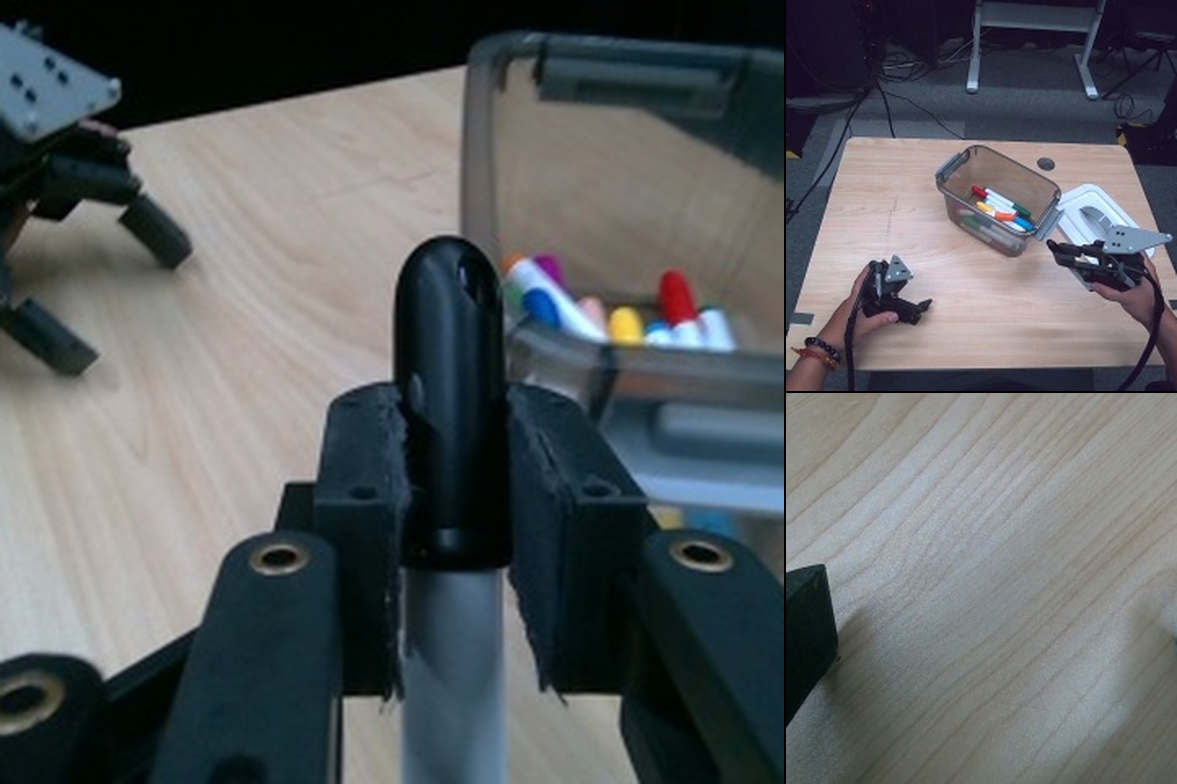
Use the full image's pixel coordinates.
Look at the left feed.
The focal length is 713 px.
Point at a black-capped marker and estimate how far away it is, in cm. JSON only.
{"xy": [445, 392], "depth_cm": 10.1}
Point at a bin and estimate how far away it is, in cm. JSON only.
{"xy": [750, 213], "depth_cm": 35.0}
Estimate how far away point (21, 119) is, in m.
0.280
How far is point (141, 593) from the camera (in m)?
0.259
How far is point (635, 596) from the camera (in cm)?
7.2
